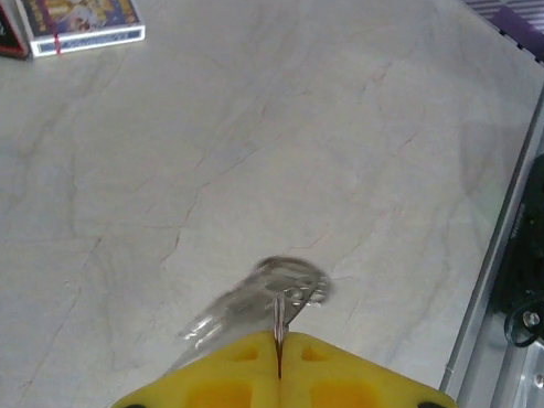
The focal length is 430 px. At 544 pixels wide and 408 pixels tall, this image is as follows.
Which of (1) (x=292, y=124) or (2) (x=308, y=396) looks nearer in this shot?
(2) (x=308, y=396)

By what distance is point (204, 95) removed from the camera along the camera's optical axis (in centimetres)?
37.2

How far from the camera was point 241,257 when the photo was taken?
1.092 ft

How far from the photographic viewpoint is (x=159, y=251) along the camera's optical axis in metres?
0.316

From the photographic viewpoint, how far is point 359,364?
7.6cm

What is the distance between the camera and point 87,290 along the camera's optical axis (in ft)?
0.962

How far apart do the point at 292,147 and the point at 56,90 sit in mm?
195

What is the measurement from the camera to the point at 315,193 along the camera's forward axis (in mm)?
371

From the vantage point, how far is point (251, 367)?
0.248ft

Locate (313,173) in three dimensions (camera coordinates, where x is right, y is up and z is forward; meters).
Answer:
(0.037, 0.027, 0.378)

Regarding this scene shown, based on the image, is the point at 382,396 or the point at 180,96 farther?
the point at 180,96

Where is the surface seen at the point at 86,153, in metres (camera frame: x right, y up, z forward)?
(-0.139, 0.038, 0.324)

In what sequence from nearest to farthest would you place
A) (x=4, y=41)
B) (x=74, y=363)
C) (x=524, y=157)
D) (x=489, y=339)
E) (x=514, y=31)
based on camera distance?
(x=74, y=363), (x=4, y=41), (x=489, y=339), (x=524, y=157), (x=514, y=31)

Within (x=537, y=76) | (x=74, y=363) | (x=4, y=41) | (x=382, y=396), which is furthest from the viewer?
(x=537, y=76)

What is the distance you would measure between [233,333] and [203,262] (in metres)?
0.055

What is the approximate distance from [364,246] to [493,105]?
0.252m

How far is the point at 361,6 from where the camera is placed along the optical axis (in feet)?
1.547

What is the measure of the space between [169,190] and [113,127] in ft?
0.219

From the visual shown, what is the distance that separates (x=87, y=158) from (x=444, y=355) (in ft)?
1.060

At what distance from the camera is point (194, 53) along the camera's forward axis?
38.4cm

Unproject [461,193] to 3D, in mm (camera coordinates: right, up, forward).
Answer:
(186, 10, 421)

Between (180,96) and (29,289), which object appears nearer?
(29,289)

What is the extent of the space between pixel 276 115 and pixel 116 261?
0.185 metres
